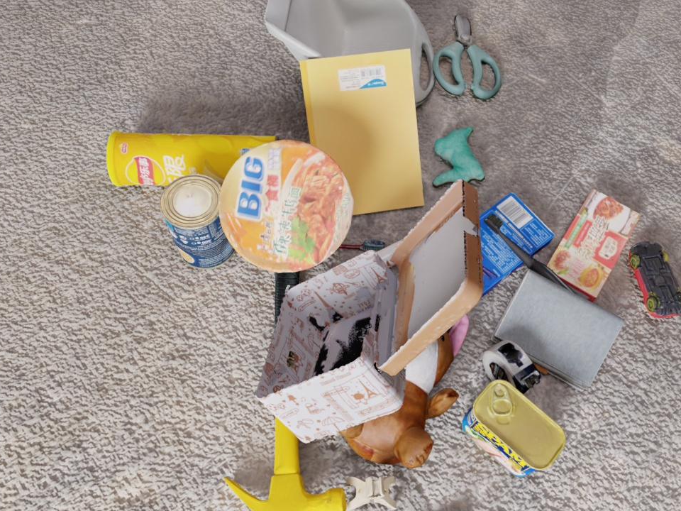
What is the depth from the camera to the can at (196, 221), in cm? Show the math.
Opposite edges: (186, 175), (205, 268)
Real size parallel to the image plane ~ 11.6 cm
Size in the image = sqrt((205 - 186)**2 + (268 - 175)**2) = 95 px
Focal length ~ 650 px
Depth = focal length * real size / size in the image = 650 * 11.6 / 95 = 79.4 cm
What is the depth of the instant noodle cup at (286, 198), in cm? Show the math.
Opposite edges: (218, 206), (353, 206)
Real size parallel to the image plane ~ 16.3 cm
Size in the image = 353 - 218 = 135 px
Depth = focal length * real size / size in the image = 650 * 16.3 / 135 = 78.5 cm
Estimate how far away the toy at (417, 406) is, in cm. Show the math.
Opposite edges: (347, 443), (468, 323)
Real size parallel to the image plane ~ 19.2 cm
Size in the image = sqrt((468 - 347)**2 + (443 - 323)**2) = 170 px
Depth = focal length * real size / size in the image = 650 * 19.2 / 170 = 73.4 cm
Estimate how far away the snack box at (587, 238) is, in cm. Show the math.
Opposite edges: (617, 200), (569, 285)
Real size parallel to the image plane ~ 13.0 cm
Size in the image = sqrt((617 - 569)**2 + (285 - 200)**2) = 98 px
Depth = focal length * real size / size in the image = 650 * 13.0 / 98 = 86.2 cm
